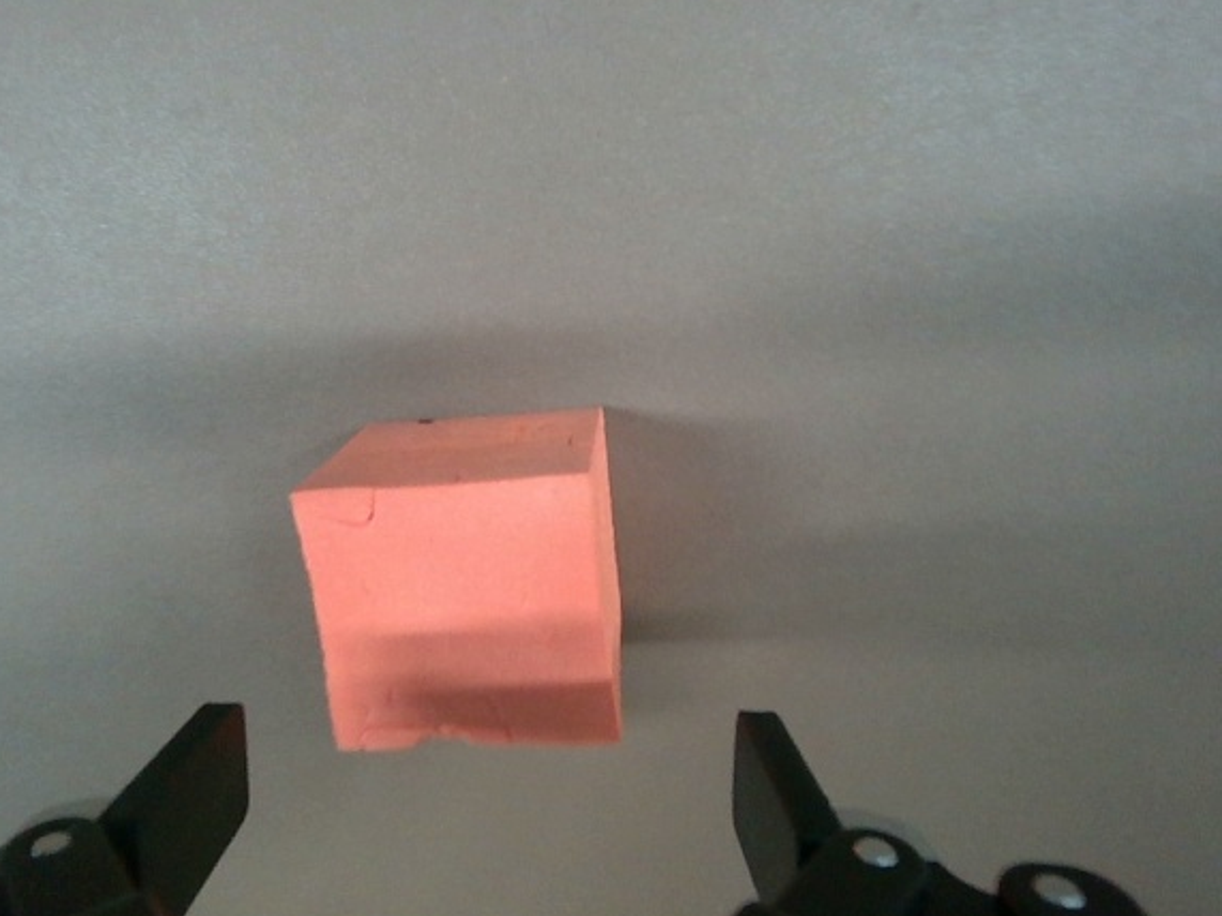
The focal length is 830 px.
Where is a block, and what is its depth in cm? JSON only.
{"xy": [454, 536], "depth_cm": 16.2}
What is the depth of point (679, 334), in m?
0.20
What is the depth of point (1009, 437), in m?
0.20
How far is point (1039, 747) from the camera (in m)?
0.22
